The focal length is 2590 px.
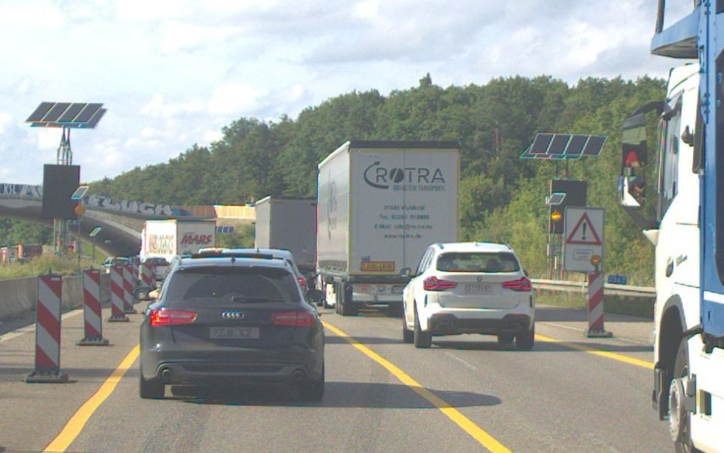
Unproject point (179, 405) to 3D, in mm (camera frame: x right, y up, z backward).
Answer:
(-1720, -1675, -24333)

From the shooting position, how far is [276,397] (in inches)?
1020

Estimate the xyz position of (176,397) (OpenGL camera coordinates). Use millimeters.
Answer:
(-1830, -1679, -25627)

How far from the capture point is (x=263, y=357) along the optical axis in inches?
977

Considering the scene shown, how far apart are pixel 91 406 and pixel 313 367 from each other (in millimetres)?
2290

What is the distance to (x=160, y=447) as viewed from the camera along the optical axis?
1936 cm

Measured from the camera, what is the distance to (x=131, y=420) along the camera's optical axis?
873 inches

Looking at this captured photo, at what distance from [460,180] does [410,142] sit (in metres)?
1.48

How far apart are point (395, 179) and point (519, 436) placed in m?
38.1

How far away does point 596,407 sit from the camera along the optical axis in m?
25.2

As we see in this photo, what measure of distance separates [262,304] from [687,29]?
819 cm

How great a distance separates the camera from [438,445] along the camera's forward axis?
2026 cm

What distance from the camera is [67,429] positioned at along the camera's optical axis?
823 inches

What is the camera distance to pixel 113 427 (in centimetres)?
2114

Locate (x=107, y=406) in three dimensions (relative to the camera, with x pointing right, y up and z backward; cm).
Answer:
(-235, -165, -2392)

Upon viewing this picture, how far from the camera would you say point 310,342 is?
81.8 ft
